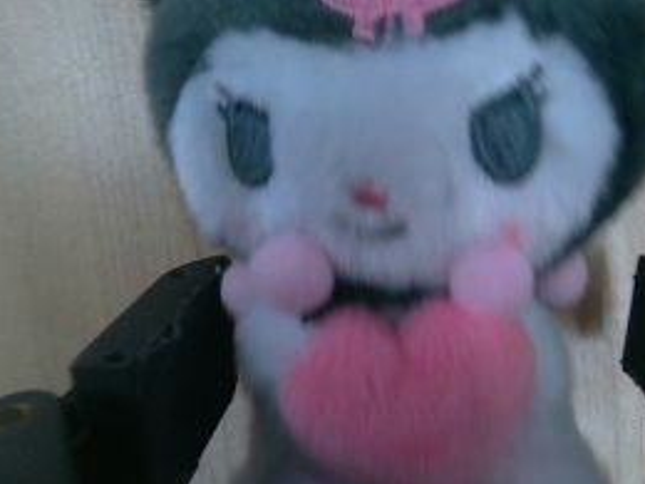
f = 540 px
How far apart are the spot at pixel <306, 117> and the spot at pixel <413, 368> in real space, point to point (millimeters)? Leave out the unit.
32
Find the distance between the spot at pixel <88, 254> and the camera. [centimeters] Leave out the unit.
11.8
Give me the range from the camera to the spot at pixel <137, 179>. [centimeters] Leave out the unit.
11.5
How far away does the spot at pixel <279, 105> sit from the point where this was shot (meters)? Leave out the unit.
0.065
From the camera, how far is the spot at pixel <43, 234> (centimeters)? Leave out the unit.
11.9
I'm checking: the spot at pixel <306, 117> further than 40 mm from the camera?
Yep
